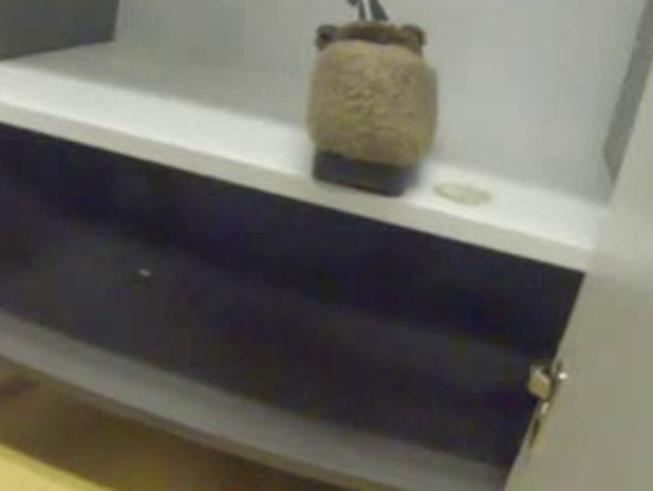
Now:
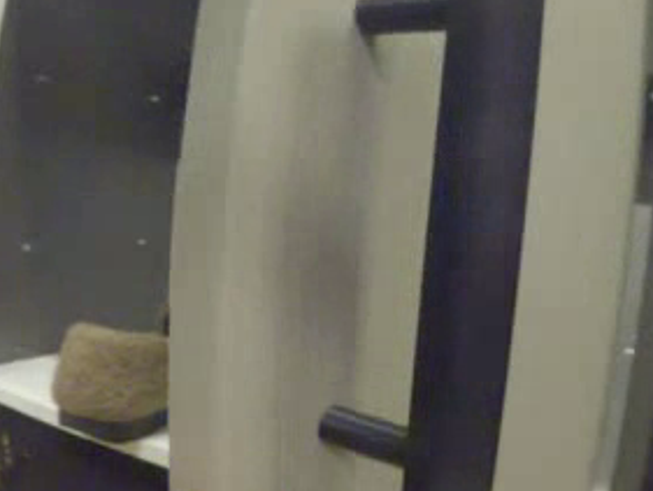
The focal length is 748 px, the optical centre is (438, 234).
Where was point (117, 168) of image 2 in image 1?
out of view
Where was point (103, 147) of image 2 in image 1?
out of view
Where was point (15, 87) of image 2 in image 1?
out of view
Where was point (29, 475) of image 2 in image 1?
out of view
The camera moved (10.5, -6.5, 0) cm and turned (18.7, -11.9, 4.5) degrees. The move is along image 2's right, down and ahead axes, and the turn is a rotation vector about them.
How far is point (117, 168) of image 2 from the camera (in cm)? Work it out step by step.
In image 1: out of view, so can't triangulate
Depth ≈ 65.2 cm
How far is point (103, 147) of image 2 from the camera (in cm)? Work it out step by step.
In image 1: out of view, so can't triangulate
Depth ≈ 63.3 cm
